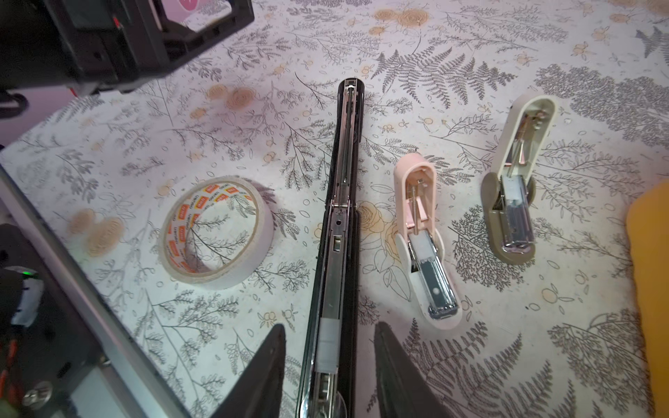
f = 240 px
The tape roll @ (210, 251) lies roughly one hundred fifty-nine millimetres from the fingertips.
